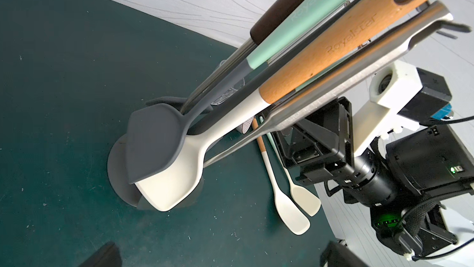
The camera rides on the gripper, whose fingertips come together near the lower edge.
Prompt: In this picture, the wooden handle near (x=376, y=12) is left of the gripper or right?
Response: right

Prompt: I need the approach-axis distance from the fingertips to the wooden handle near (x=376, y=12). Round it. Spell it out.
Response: seven centimetres

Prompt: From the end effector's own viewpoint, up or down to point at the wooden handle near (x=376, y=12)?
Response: up

